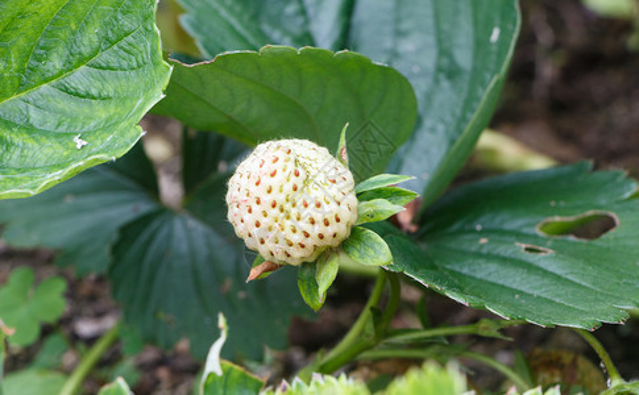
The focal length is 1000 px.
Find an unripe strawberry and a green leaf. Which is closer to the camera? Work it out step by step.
Unripe strawberry: pixel (291, 200), depth ~ 15.6 cm
Green leaf: pixel (297, 102), depth ~ 18.5 cm
Depths: 15.6 < 18.5
Answer: unripe strawberry
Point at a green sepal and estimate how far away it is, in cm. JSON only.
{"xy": [381, 182], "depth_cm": 16.2}
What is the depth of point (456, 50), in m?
0.21
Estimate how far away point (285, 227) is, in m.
0.16
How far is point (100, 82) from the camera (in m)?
0.17
